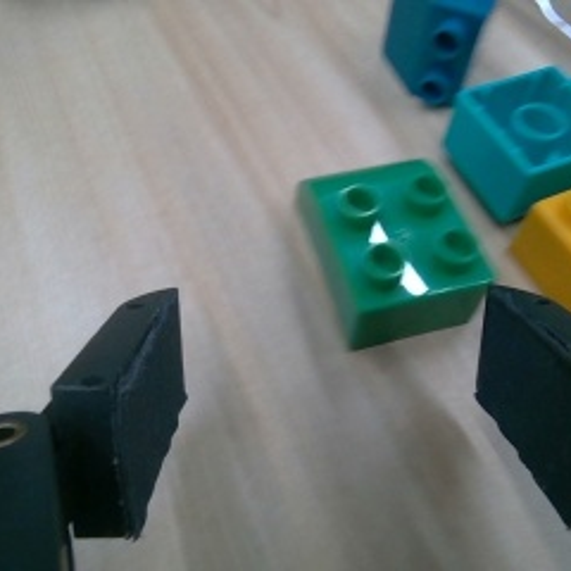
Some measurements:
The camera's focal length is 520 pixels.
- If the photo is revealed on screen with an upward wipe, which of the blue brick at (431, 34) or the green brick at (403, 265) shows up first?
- the green brick
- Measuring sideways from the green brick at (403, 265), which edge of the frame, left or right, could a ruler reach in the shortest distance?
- right
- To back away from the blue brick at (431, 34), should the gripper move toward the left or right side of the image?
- left
